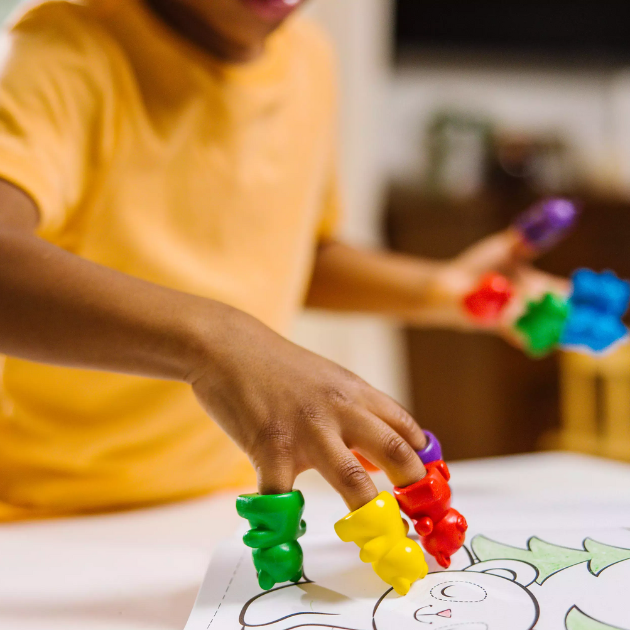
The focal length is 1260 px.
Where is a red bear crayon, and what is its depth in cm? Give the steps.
Pixel: (434, 512)
Edge pixels: (426, 464), (448, 566)
Span in the image = √((448 - 426)² + (566 - 464)²) = 104 px
True span ≈ 4.0 cm
Depth = focal length × true span / span in the image = 1260 × 4.0 / 104 = 48.5 cm
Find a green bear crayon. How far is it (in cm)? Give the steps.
Pixel: (274, 535)
Edge pixels: (269, 494), (280, 583)
Span in the image = √((280 - 269)² + (583 - 494)²) = 90 px
True span ≈ 3.3 cm
Depth = focal length × true span / span in the image = 1260 × 3.3 / 90 = 46.2 cm
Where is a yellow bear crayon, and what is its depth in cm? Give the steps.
Pixel: (384, 542)
Edge pixels: (358, 508), (414, 581)
Span in the image = √((414 - 358)² + (581 - 508)²) = 92 px
True span ≈ 3.3 cm
Depth = focal length × true span / span in the image = 1260 × 3.3 / 92 = 45.2 cm
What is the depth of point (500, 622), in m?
0.45
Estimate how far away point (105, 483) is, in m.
0.70
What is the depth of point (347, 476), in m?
0.46
